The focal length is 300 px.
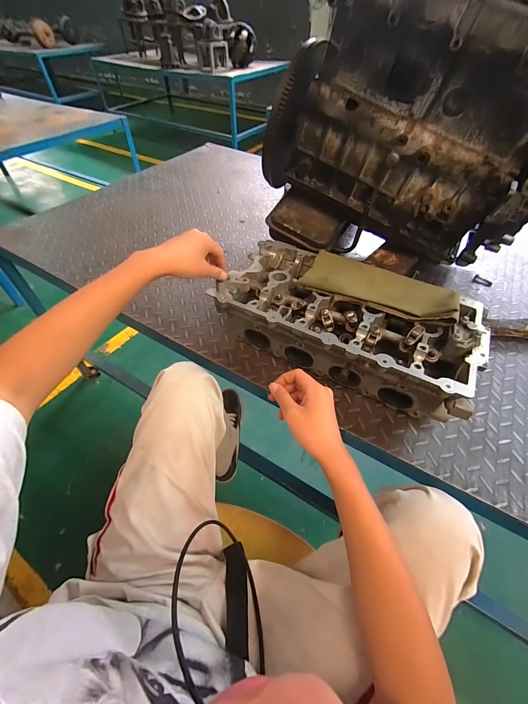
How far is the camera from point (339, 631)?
1.113 ft

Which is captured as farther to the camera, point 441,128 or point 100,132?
point 100,132

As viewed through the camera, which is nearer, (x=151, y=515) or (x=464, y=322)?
(x=151, y=515)

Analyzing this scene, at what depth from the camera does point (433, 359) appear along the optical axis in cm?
47.3

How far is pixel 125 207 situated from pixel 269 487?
1098mm

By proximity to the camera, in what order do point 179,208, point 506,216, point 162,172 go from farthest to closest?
point 162,172 → point 179,208 → point 506,216

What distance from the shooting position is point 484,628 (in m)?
0.83

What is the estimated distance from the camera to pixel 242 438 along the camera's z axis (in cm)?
115.8

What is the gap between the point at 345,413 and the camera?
1.737 ft

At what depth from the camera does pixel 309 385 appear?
0.38 metres

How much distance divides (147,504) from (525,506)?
0.55 meters

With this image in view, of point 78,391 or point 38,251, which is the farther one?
point 78,391

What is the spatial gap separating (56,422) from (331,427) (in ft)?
4.27

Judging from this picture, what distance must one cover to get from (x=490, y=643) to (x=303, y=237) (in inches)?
48.47

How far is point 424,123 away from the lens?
1.968ft

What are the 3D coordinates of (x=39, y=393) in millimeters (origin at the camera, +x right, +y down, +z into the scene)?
(-239, 44, 315)

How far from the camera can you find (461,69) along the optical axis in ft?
1.73

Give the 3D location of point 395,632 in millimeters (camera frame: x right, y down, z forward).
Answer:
(125, 267, 282)

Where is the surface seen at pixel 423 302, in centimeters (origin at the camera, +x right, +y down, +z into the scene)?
(28.2, -8.8, 52.2)

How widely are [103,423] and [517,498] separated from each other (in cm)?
132.2

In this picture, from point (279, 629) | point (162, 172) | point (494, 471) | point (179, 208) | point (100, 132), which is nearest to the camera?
point (279, 629)

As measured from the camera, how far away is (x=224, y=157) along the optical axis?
4.436 ft

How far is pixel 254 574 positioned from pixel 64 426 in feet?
3.69
